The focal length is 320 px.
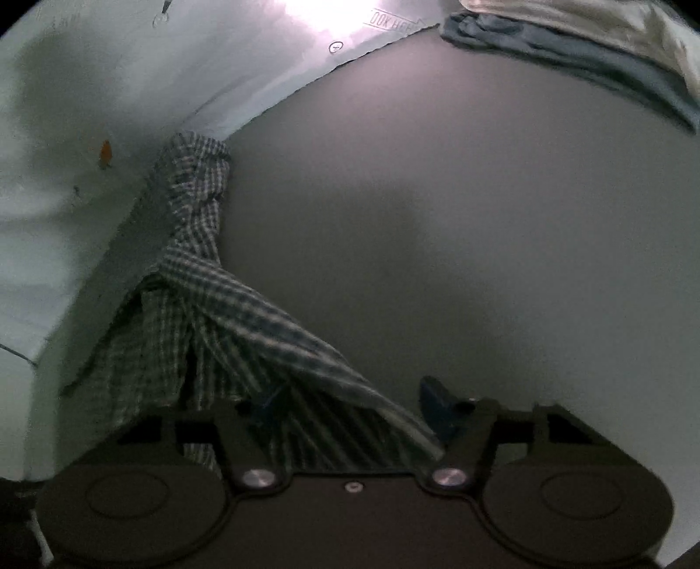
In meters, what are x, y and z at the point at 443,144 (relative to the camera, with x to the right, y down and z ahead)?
(0.077, -0.121, 0.225)

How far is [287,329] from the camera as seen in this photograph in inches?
6.60

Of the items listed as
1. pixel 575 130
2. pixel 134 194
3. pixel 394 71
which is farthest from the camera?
pixel 134 194

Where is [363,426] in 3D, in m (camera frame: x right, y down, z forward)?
(0.008, 0.058, 0.137)

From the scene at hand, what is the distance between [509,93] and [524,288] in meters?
0.208

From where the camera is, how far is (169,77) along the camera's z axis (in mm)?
381

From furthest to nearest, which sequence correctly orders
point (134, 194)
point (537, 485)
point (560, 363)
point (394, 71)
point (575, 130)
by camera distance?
point (134, 194) → point (394, 71) → point (575, 130) → point (560, 363) → point (537, 485)

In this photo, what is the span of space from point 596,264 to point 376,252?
0.439 feet

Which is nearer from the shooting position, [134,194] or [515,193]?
[515,193]

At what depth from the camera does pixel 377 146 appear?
0.863ft

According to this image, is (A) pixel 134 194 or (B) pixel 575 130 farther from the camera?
(A) pixel 134 194

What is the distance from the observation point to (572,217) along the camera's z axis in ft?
0.485

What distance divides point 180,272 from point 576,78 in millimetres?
419

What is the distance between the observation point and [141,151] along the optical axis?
1.531 feet

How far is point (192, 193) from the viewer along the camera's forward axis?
333 mm

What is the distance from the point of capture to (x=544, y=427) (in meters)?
0.068

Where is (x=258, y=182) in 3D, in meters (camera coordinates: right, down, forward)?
(-0.099, -0.131, 0.338)

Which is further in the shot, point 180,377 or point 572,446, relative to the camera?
point 180,377

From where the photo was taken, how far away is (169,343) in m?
0.242

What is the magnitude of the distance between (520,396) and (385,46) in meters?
0.568

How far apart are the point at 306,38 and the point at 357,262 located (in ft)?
1.496

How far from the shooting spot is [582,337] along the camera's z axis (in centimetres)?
12.1

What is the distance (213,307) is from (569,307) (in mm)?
207
